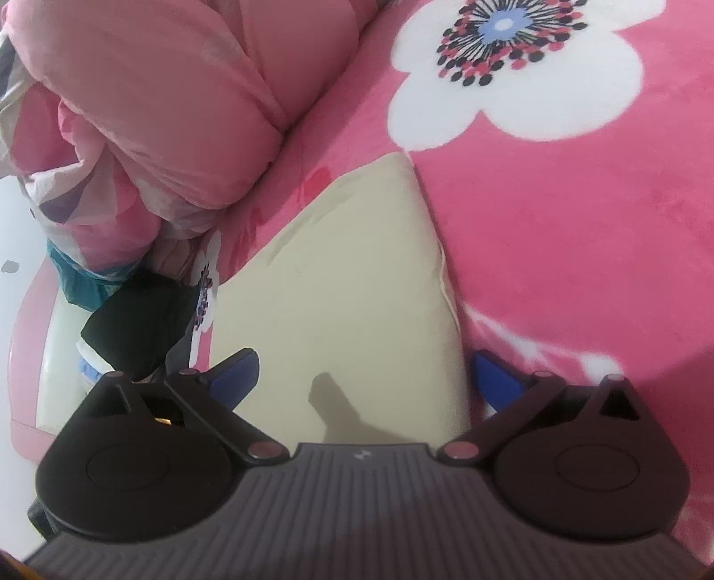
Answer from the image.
I need to know if point (594,200) is closer than 80 mm to the camera.
a. No
b. Yes
Answer:
a
Who's farther from the camera here, point (243,229) or point (166,134)?
a. point (243,229)
b. point (166,134)
Answer:
a
What's the camera's distance to point (376,11)?
a. 198 mm
b. 121 mm
c. 74 mm
d. 323 mm
Answer:
d
Depth estimate for point (540,295), please.
a. 123 mm
b. 32 mm
c. 50 mm
d. 78 mm
Answer:
a
